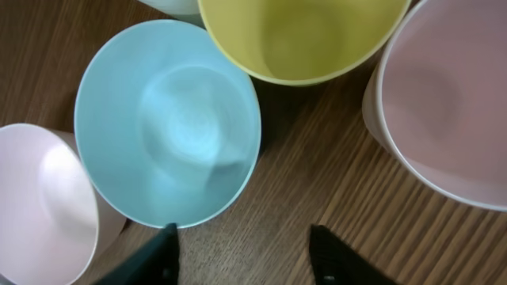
From the camera's point of view, which way should the gripper move to reach the pink cup at pixel <60, 224>, right or left?
left

Would taping a card over the left half of the image leave the pink cup at pixel <60, 224> mostly uncovered?
no

After a horizontal flip (left swapped with right), which half of the image would the part of the teal bowl at pixel <168, 114> be in, right or left?
right

